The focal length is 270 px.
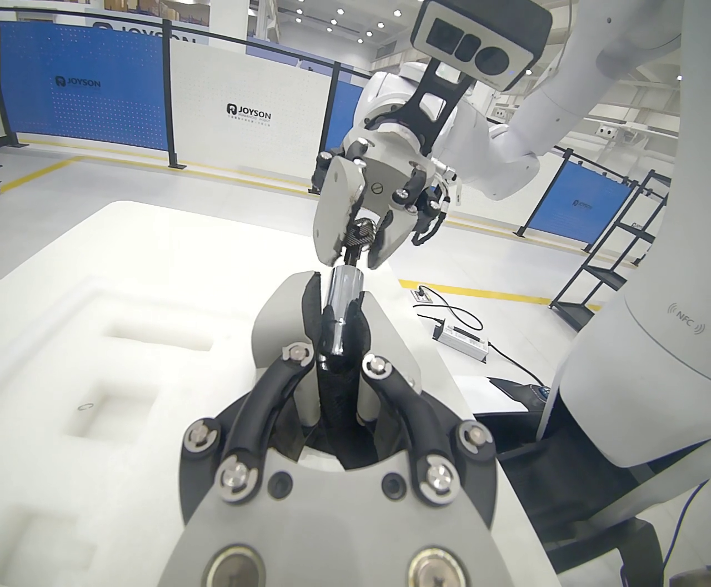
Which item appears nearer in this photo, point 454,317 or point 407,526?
point 407,526

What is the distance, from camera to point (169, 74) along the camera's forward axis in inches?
85.80

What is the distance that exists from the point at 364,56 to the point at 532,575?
6.317 m

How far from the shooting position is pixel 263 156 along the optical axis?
2.739m

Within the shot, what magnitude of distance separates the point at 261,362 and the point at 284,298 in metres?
0.026

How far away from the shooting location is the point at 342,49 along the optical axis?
14.637 feet

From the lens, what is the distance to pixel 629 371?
1.079 feet

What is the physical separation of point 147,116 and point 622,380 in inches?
136.79

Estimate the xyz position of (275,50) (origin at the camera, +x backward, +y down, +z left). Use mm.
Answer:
(-2247, -2203, 570)

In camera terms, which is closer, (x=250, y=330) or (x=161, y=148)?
(x=250, y=330)

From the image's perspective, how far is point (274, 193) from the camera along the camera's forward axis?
2.697 meters

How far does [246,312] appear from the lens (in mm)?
309

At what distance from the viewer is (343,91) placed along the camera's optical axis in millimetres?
2447

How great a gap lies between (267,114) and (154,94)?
1006 millimetres

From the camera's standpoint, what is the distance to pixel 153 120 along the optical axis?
2.374 m

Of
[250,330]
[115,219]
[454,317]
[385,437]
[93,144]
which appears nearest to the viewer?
[385,437]

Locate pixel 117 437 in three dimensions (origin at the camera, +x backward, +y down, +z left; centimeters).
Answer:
(-18.5, 10.3, 16.4)
